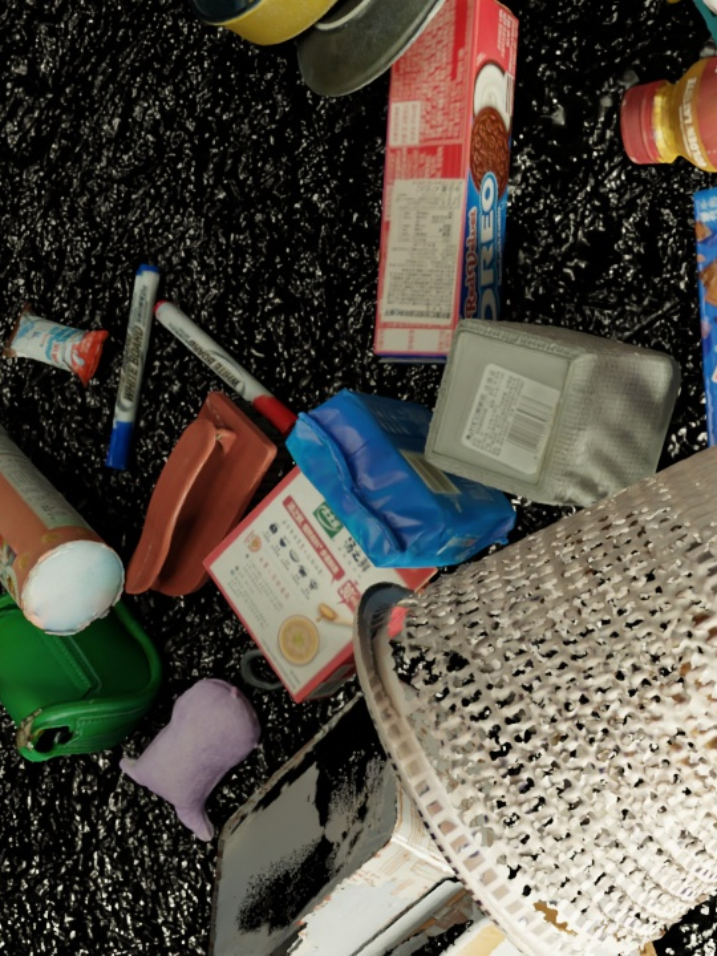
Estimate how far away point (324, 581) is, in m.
0.725
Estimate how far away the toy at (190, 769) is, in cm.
82.1
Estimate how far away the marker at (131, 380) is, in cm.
86.3
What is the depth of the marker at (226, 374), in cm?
81.9
